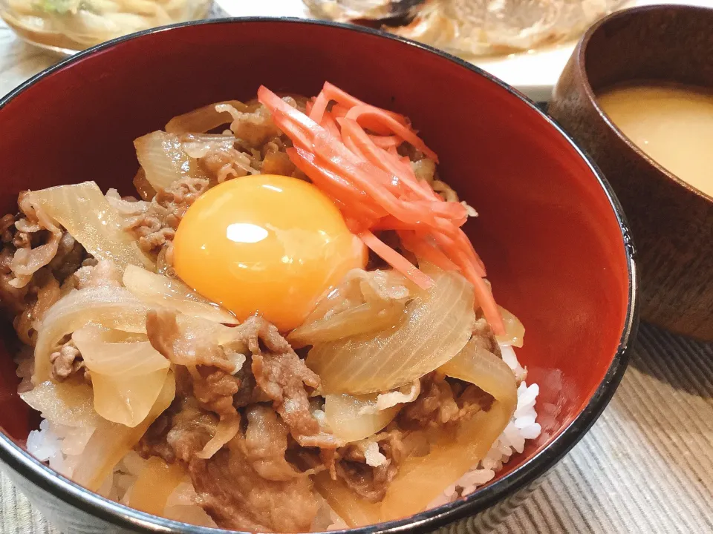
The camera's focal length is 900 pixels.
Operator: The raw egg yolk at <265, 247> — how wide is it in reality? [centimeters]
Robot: 4.4 centimeters
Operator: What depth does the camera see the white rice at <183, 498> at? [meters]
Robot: 0.183 meters
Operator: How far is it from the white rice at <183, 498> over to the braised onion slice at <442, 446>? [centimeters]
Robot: 5.6 centimeters
